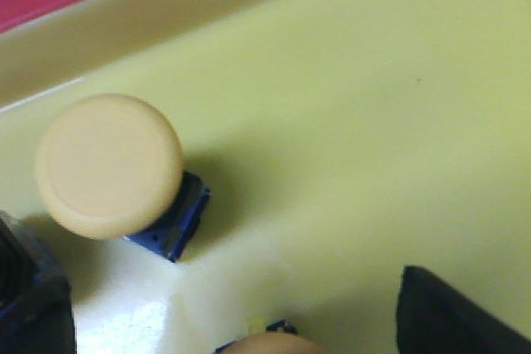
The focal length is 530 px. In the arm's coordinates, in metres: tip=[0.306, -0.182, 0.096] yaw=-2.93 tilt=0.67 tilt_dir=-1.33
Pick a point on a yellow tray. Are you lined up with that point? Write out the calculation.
Yellow tray: at (367, 84)
Where the gripper would land if lowered straight down: (252, 323)
Offset right in the image: about 0.051 m
Offset up in the image: about 0.092 m
Image right, in the arm's axes = (cos(yaw), sin(yaw)) = (cos(-2.93), sin(-2.93)) = (-0.978, -0.210)
Image up, in the arm's axes = (-sin(yaw), cos(yaw)) = (0.210, -0.978)
Move = offset right * image right + offset up * image up = 0.051 * (-0.978, -0.210) + 0.092 * (0.210, -0.978) = (-0.031, -0.101) m
Goal = tip + move = (0.306, -0.182) + (-0.031, -0.101) = (0.275, -0.283) m
Length of the move = sqrt((-0.031)^2 + (-0.101)^2) = 0.106 m
Lined up (within 0.02 m)? 0.106 >= 0.02, so no
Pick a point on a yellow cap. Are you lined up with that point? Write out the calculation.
Yellow cap: at (109, 158)
Where the gripper would land if lowered straight down: (252, 323)
Offset right in the image: about -0.034 m
Offset up in the image: about 0.039 m
Image right, in the arm's axes = (cos(yaw), sin(yaw)) = (cos(-2.93), sin(-2.93)) = (-0.978, -0.210)
Image up, in the arm's axes = (-sin(yaw), cos(yaw)) = (0.210, -0.978)
Move = offset right * image right + offset up * image up = -0.034 * (-0.978, -0.210) + 0.039 * (0.210, -0.978) = (0.041, -0.031) m
Goal = tip + move = (0.306, -0.182) + (0.041, -0.031) = (0.347, -0.213) m
Length of the move = sqrt(0.041^2 + (-0.031)^2) = 0.051 m
Lined up (within 0.02 m)? 0.051 >= 0.02, so no
